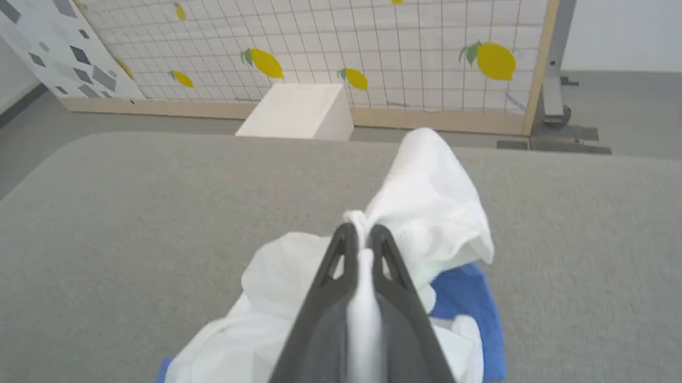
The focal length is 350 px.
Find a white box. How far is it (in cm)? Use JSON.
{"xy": [300, 111], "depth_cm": 88.1}
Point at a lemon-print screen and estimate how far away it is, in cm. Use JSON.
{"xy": [357, 15], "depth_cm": 77.1}
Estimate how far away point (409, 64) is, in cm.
82.1
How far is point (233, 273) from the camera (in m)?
0.331
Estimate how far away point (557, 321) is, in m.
0.249
